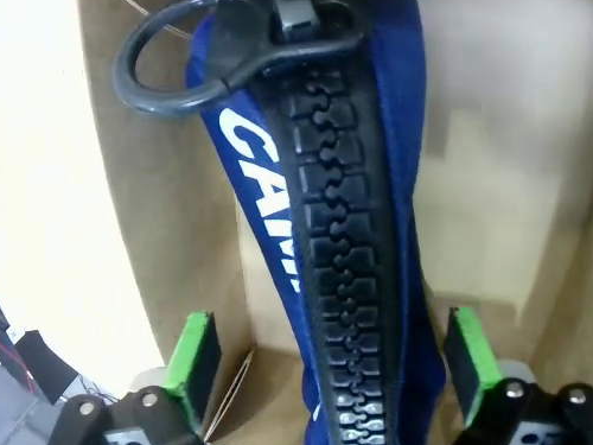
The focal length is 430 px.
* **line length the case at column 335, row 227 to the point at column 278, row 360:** 0.19 metres.
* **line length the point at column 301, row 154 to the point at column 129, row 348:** 0.15 metres.
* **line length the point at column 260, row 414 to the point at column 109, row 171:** 0.16 metres.
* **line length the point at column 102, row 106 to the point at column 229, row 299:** 0.14 metres.
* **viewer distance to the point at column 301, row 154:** 0.10 metres.
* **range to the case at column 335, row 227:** 0.10 metres.
